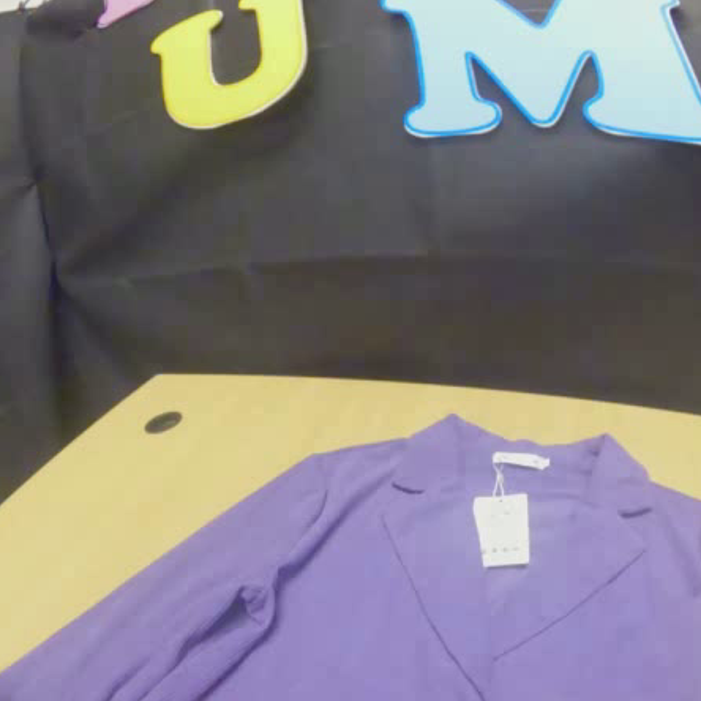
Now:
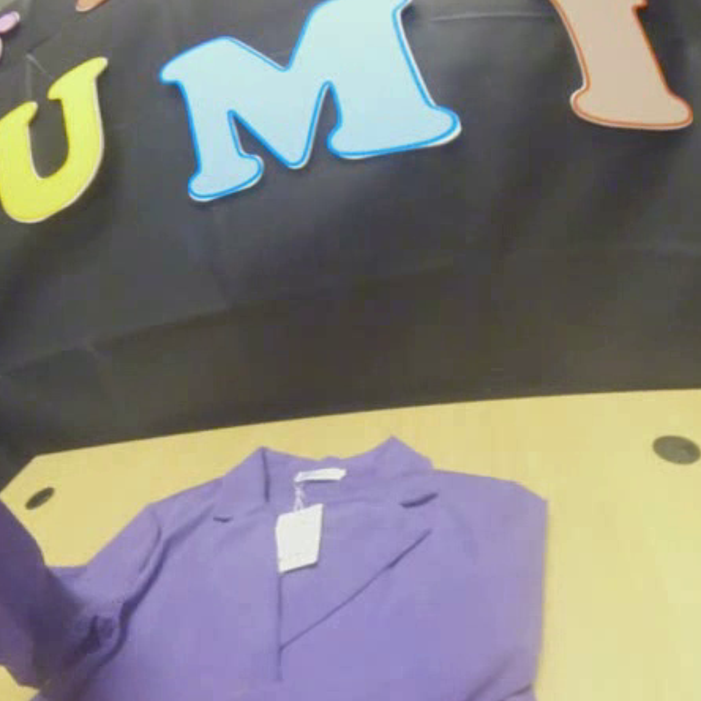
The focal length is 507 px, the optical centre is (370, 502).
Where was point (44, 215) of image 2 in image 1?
[218, 123]
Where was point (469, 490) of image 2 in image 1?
[685, 511]
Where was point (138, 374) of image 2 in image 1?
[300, 307]
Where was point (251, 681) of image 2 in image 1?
[453, 696]
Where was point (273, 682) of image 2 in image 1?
[478, 699]
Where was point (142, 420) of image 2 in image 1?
[292, 358]
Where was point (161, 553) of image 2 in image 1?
[333, 516]
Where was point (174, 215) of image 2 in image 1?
[380, 146]
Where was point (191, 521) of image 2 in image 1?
[368, 485]
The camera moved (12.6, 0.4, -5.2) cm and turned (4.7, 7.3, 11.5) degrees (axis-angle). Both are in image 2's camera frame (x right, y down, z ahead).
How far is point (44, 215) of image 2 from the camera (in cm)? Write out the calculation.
Same point in image 1: (218, 123)
Lens distortion: too large to triangulate
Estimated depth: about 53.7 cm
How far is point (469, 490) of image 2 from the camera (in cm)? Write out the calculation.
Same point in image 1: (685, 511)
Lens distortion: too large to triangulate
Estimated depth: about 45.8 cm
